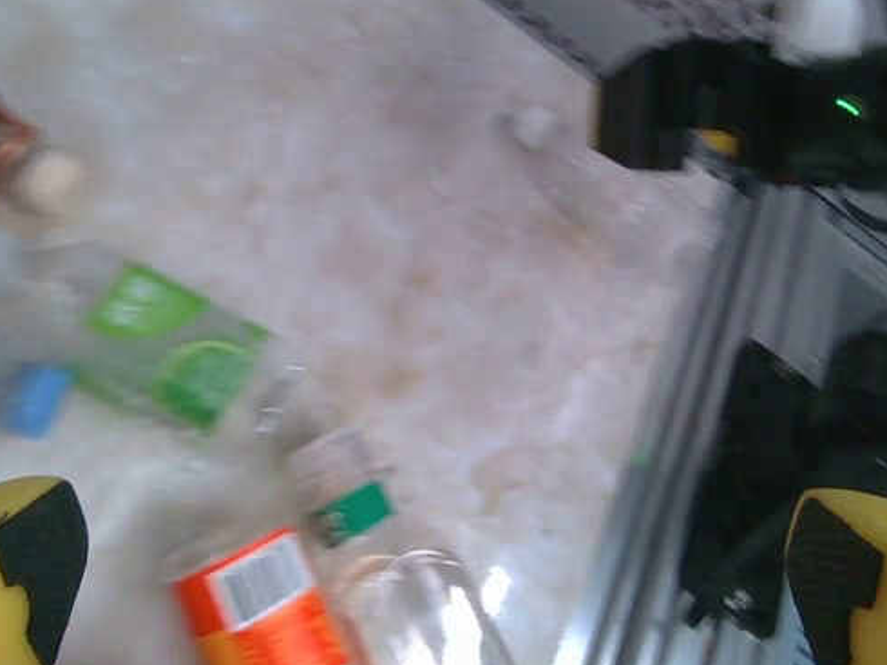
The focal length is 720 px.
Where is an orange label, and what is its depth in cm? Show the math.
Location: (257, 616)
Opposite edges: (204, 657), (326, 605)
Size in the image = √((326 - 204)² + (657 - 605)²) = 133 px
Actual size ≈ 5.0 cm
Depth = focal length × actual size / size in the image = 720 × 5.0 / 133 = 27.1 cm
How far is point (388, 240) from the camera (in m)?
0.456
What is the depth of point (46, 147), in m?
0.361
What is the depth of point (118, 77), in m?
0.431
